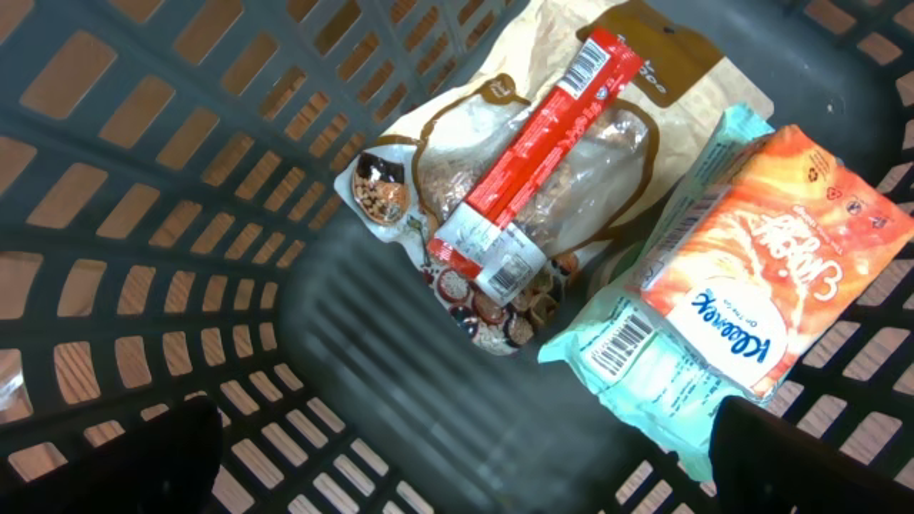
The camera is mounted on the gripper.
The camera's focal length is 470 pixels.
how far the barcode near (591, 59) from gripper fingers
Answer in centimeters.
Close to 23.2 centimeters.
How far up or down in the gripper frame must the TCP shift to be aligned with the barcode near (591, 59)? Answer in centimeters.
You'd move 5.8 centimeters up.
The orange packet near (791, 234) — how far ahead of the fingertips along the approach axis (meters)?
Around 0.064 meters to go.
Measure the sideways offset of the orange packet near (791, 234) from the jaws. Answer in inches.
I'd say 4.2 inches to the right.
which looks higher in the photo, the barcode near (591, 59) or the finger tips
The barcode near (591, 59) is higher in the photo.
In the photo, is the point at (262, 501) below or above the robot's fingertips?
In the photo, the point at (262, 501) is below the robot's fingertips.
